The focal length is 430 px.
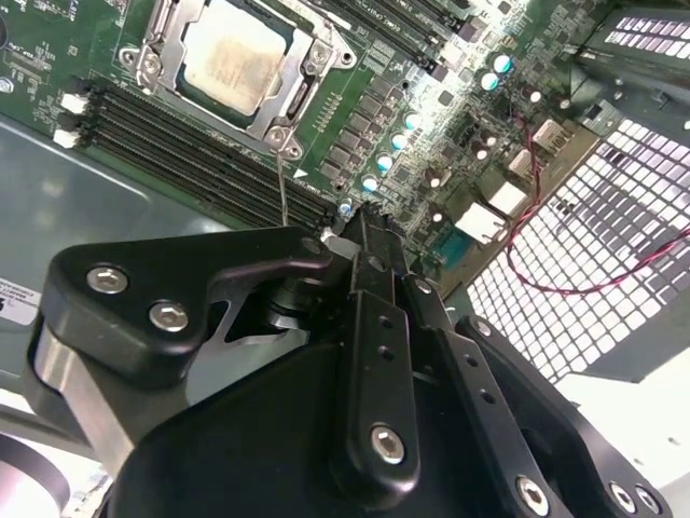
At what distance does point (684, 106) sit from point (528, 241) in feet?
0.261

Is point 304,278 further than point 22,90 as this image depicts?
No

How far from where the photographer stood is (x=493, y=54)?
0.208m

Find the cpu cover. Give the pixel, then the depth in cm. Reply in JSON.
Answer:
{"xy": [308, 68], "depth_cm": 20.9}

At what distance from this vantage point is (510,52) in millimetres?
208

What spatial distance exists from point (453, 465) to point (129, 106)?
0.752ft

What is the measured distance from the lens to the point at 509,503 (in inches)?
2.38

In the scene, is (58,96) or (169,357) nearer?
(169,357)

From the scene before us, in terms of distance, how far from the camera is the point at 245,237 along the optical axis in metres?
0.100

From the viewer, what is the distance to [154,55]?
0.677 feet

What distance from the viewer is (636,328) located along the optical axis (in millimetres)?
140

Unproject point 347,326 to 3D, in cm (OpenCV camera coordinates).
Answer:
(0.1, 1.5, 9.1)

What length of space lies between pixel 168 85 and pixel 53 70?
6.2 cm

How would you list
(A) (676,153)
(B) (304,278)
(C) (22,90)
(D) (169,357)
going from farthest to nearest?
(C) (22,90) → (A) (676,153) → (B) (304,278) → (D) (169,357)

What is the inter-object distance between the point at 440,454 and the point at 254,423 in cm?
3.2

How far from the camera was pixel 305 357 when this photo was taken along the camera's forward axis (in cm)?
8.3

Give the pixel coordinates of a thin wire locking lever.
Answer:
(281, 183)

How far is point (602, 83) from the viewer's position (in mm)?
207

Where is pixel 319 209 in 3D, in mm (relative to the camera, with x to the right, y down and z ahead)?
(-14, -28, 252)
